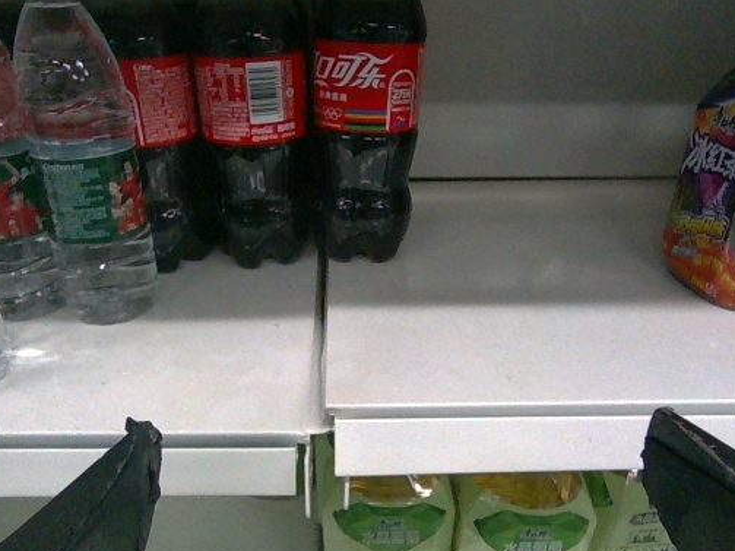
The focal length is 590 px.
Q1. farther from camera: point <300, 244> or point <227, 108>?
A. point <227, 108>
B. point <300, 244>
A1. B

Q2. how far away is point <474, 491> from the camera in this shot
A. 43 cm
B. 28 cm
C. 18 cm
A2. A

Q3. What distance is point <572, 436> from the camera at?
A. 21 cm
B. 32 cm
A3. B

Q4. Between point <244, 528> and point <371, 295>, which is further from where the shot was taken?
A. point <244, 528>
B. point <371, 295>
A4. A

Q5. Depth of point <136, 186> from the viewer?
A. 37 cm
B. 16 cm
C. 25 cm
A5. A

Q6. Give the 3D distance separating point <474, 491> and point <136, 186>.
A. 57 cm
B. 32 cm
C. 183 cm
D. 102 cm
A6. B

